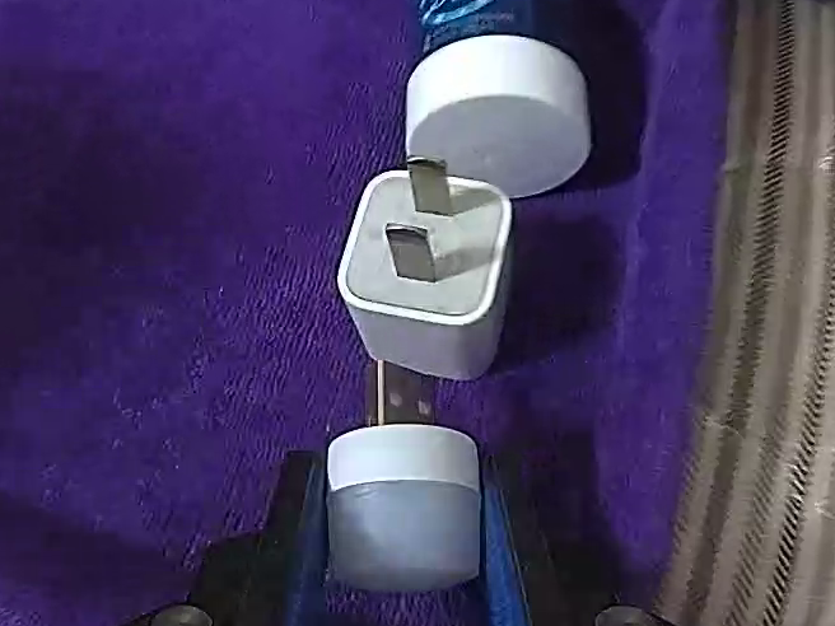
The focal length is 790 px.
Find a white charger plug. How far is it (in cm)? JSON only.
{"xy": [425, 264], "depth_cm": 12.8}
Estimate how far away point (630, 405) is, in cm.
11.5
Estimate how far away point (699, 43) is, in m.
0.141
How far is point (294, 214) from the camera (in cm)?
17.0
